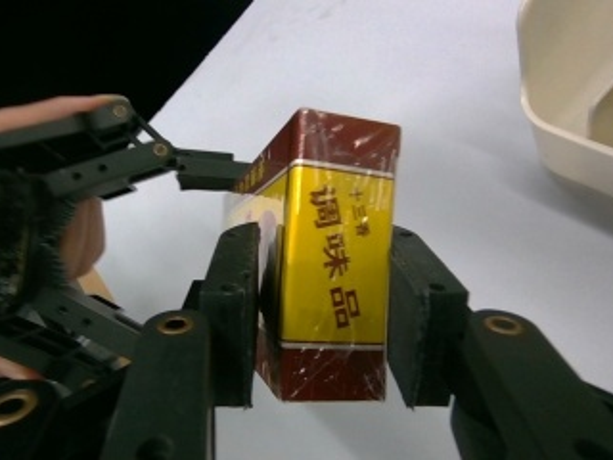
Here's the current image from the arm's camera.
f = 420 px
| measured depth of the box seen at 336,259 (meters) | 0.09 |
| the spot at 198,437 range from camera (meters) | 0.05 |
| viewer distance to the spot at 0,227 (meters) | 0.15 |
| 3D distance between the spot at 251,242 and the spot at 0,238 (meters) | 0.11 |
| the spot at 0,238 depth estimate (meters) | 0.14 |
| camera depth of the spot at 424,246 (meters) | 0.09 |
| distance camera to the spot at 460,401 (meters) | 0.07 |
